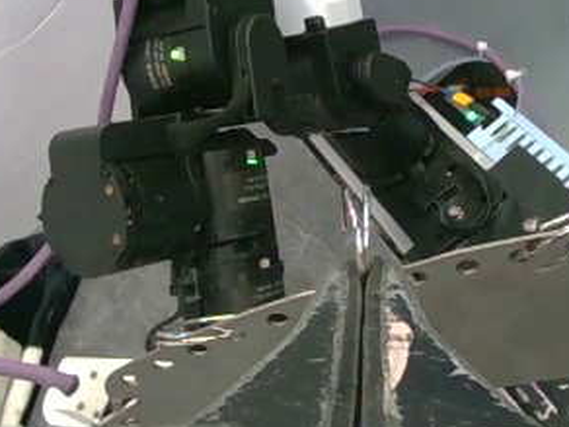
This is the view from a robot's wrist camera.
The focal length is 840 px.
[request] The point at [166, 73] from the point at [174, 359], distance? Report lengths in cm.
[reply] Approximately 27.0 centimetres.
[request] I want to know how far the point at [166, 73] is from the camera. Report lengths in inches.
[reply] Approximately 16.7 inches.
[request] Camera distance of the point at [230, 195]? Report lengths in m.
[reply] Approximately 0.415 metres.
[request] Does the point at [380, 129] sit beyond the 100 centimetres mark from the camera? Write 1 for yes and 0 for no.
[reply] 0
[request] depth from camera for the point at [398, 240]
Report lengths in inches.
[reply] Approximately 23.5 inches.
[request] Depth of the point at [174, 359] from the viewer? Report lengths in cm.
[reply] Approximately 17.7 centimetres.
